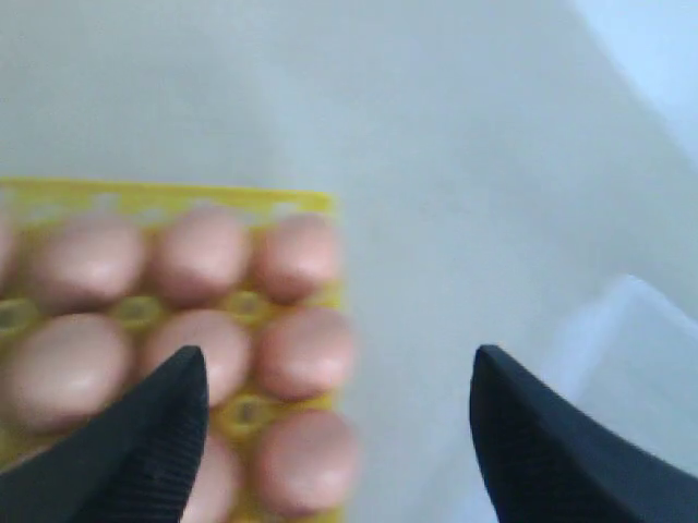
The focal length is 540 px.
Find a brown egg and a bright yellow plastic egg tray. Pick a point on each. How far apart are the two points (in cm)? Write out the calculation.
Brown egg: pixel (309, 452), depth ≈ 21.4 cm
Bright yellow plastic egg tray: pixel (37, 202), depth ≈ 23.6 cm
Difference across the image ≈ 15.6 cm
Depth difference = 23.6 - 21.4 = 2.2 cm
Total distance = √(difference across the image² + depth difference²) = √(15.6² + 2.2²) = 15.8 cm
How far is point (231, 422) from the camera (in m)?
0.229
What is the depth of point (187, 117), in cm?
35.2
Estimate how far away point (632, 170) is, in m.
0.475
